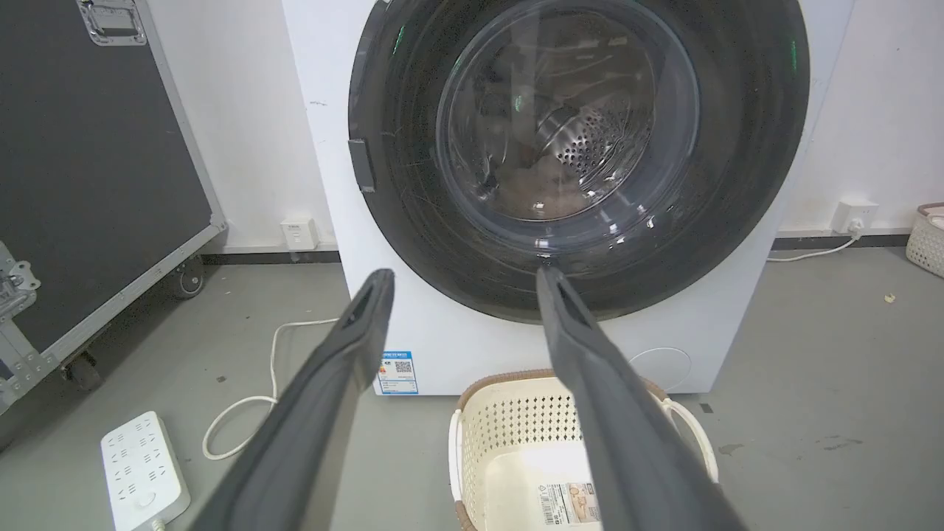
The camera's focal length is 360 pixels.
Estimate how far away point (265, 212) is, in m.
1.12
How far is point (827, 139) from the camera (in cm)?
92.0
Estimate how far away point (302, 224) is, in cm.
111.0
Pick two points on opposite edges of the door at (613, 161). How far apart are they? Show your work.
Real size: about 47.6 cm
Opposite edges: (368, 161), (791, 161)
Size in pixels = 791 - 368 = 423 px
